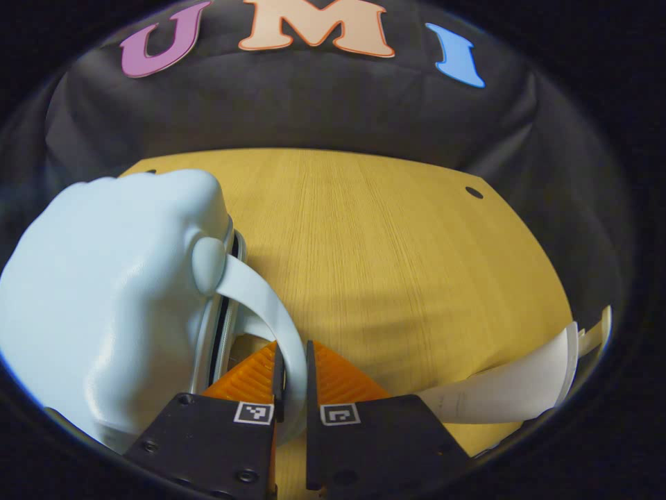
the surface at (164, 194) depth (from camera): 3.9 inches
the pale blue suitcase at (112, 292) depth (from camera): 2.3 inches
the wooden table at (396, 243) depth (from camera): 11.8 inches
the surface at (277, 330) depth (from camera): 4.5 inches
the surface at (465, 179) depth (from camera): 20.2 inches
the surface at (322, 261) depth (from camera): 10.3 inches
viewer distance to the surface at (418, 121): 17.5 inches
